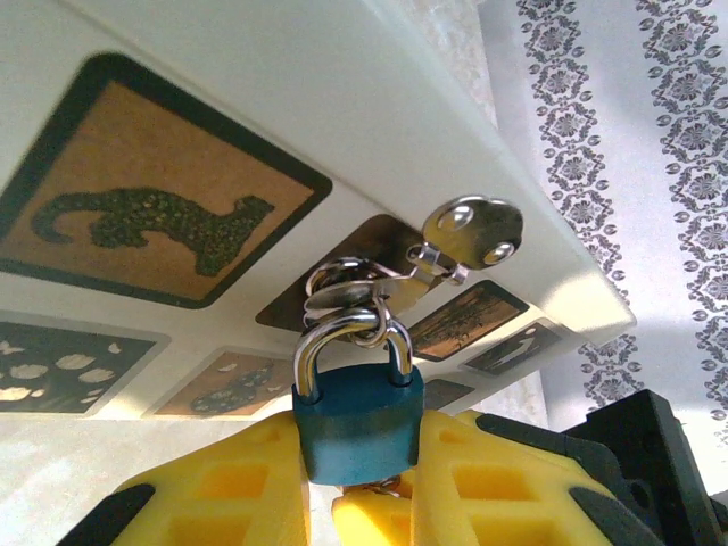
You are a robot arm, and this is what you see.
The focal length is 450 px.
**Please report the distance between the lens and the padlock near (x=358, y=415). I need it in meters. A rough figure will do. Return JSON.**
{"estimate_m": 0.08}

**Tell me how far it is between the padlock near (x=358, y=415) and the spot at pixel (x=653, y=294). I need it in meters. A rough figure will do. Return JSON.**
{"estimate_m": 0.60}

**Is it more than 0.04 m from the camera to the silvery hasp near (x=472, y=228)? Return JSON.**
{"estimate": true}

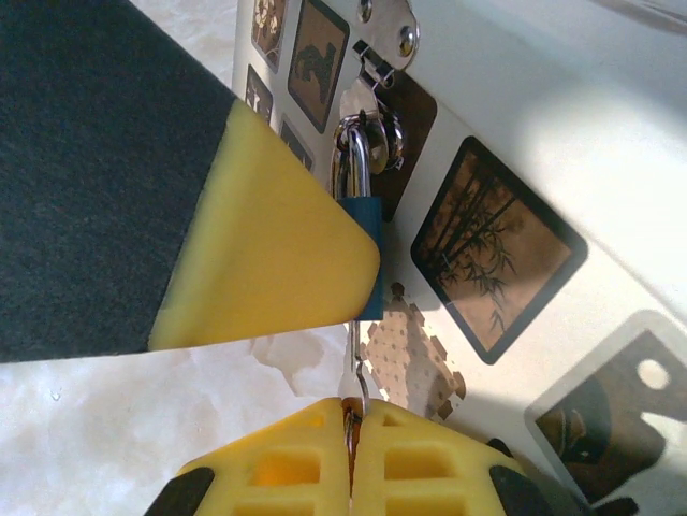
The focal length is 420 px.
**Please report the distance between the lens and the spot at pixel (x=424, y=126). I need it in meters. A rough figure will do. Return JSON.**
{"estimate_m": 0.07}

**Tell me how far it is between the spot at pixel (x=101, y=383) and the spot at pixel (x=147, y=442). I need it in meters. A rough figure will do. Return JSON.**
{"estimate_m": 0.05}

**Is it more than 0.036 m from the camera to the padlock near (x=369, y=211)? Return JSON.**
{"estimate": true}

